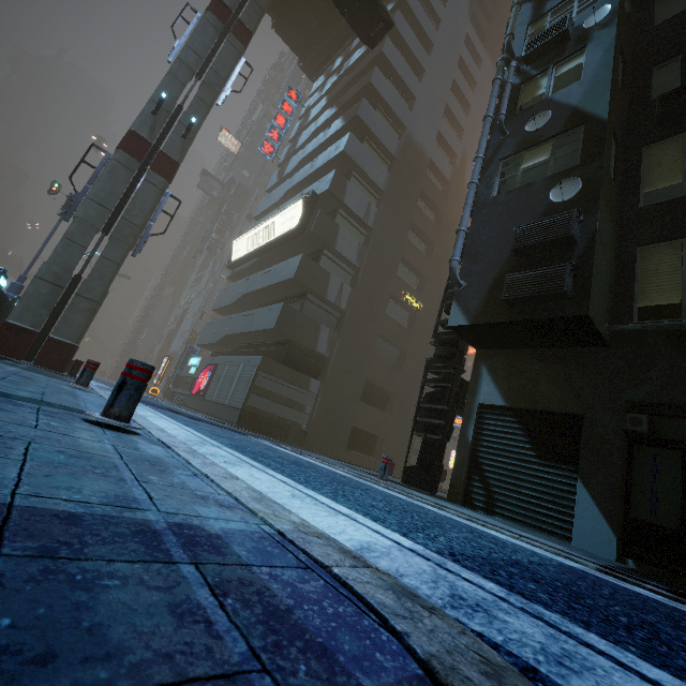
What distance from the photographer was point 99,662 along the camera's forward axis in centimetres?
51

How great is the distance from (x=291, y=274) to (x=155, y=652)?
18.6m

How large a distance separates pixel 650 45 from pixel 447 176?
1911cm

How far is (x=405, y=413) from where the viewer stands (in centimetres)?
2355

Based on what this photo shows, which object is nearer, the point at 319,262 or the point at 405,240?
the point at 319,262

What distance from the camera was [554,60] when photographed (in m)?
9.88

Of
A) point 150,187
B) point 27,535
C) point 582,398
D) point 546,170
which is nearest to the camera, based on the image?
point 27,535

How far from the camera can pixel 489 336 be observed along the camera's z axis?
8.46 m

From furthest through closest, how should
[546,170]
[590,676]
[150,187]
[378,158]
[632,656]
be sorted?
[378,158]
[150,187]
[546,170]
[632,656]
[590,676]

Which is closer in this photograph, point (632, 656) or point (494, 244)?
point (632, 656)

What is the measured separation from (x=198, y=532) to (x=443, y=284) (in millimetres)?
27656

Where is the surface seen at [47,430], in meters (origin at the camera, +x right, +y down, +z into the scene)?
(-1.74, 0.52, 2.03)

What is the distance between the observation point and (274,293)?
21062 mm

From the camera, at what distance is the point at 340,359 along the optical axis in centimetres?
1998

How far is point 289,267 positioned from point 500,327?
13.5m

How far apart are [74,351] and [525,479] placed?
50.4 ft

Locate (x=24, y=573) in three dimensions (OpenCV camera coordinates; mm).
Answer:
(-614, 445, 661)

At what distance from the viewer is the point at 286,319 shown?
17766 millimetres

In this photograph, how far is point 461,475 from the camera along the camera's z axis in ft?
27.4

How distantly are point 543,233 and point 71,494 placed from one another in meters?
8.56

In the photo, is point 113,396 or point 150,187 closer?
point 113,396

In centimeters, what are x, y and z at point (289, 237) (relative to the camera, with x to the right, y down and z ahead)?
(-315, -627, 2038)

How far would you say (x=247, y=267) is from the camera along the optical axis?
2489cm
